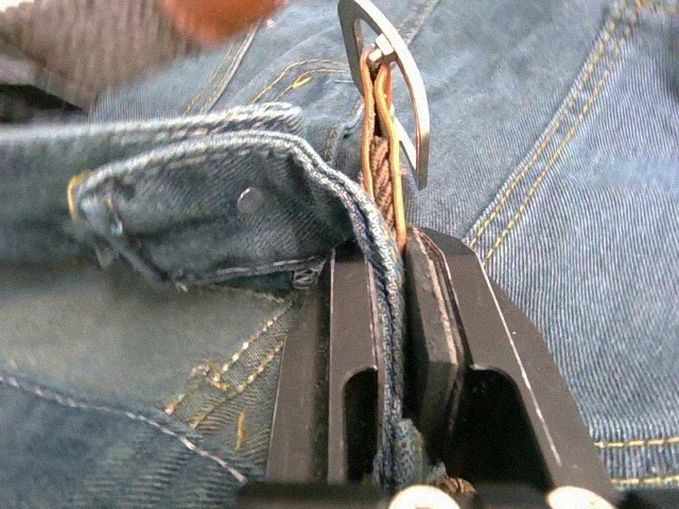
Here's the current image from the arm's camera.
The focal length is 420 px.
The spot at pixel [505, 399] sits 2 in from the camera.
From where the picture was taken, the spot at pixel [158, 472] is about 3 in away.
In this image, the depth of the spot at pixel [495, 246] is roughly 4 in.
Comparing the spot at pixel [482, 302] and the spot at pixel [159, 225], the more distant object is the spot at pixel [159, 225].
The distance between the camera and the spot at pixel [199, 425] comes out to 3 in.
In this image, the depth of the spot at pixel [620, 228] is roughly 4 in.
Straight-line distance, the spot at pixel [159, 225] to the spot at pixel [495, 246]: 3 in.
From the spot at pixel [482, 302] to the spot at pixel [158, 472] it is 3 in.
